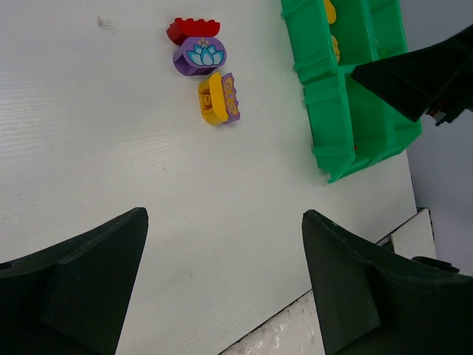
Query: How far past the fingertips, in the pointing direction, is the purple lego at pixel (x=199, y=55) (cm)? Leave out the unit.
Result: 26
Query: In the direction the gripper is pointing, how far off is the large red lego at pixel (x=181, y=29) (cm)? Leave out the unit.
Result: 27
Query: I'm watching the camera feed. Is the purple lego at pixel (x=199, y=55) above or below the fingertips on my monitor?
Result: above
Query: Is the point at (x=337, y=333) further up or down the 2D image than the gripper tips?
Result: down
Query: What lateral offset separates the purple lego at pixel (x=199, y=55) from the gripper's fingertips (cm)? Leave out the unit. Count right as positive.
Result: -4
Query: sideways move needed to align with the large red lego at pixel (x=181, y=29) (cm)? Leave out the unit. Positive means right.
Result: -6
